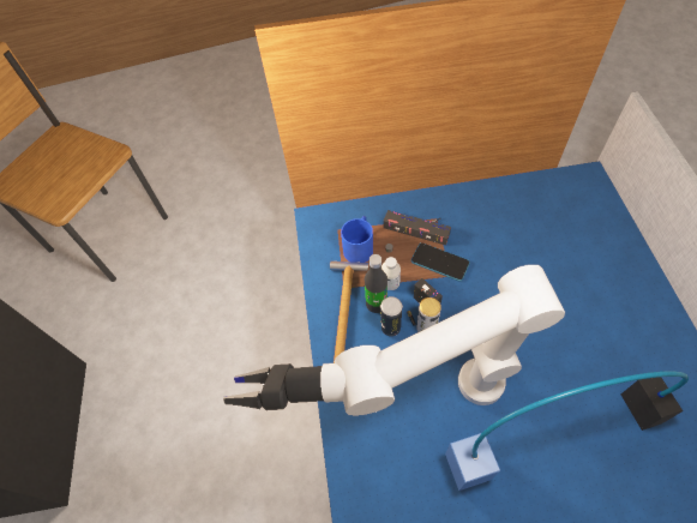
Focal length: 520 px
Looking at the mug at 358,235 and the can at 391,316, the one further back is the mug.
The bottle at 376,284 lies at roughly 1.30 m from the camera.
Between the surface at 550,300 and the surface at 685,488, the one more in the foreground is the surface at 550,300.
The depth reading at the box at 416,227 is 1.52 m.
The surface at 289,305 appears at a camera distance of 2.22 m.
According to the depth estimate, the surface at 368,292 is 1.34 m from the camera.
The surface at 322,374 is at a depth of 0.90 m.
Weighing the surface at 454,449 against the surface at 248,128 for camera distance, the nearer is the surface at 454,449.
